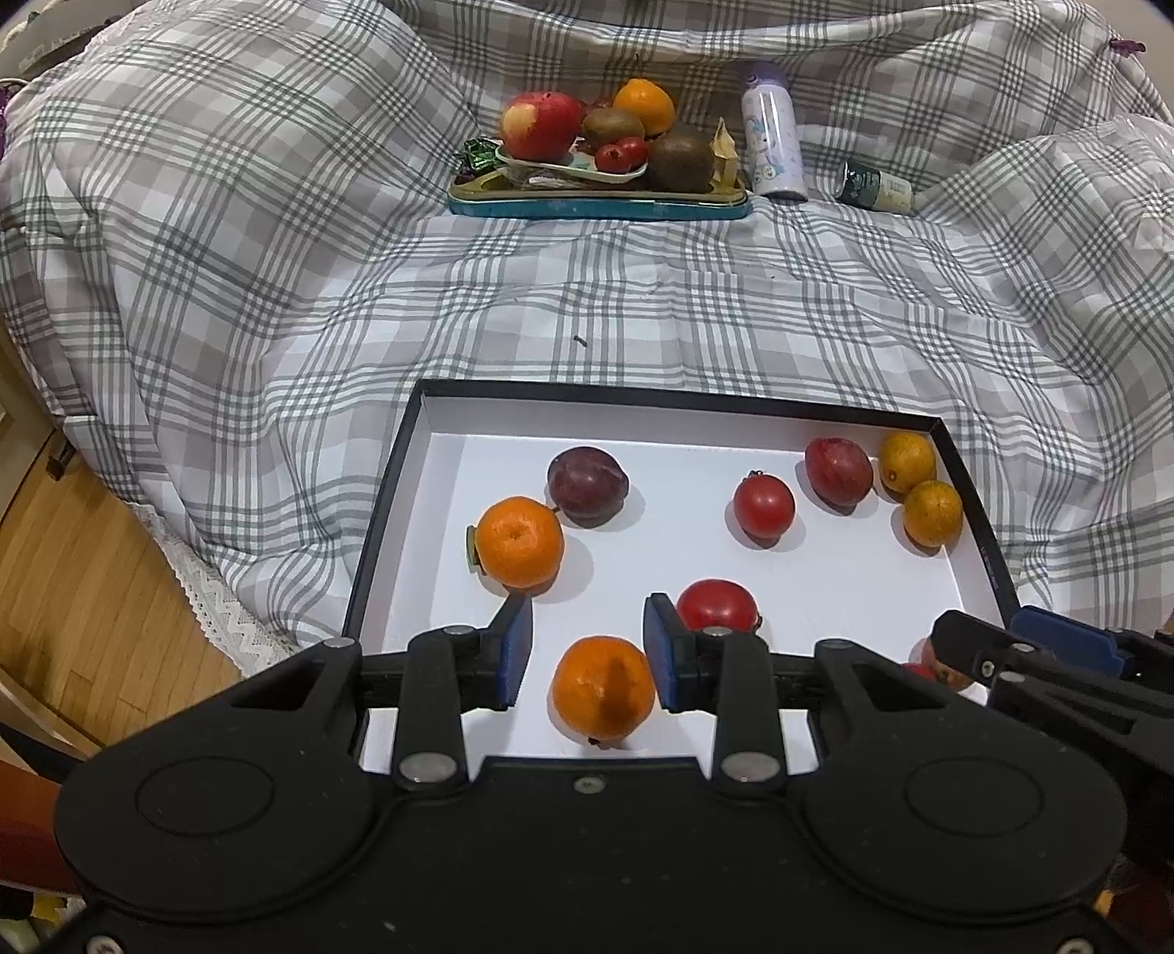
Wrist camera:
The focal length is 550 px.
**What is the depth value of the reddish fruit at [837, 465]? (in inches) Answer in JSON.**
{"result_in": 11.5}

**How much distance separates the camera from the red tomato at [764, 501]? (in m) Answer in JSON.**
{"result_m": 0.274}

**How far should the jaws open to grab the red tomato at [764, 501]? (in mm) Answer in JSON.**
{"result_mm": 35}

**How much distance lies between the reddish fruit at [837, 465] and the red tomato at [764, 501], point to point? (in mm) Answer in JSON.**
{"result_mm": 57}

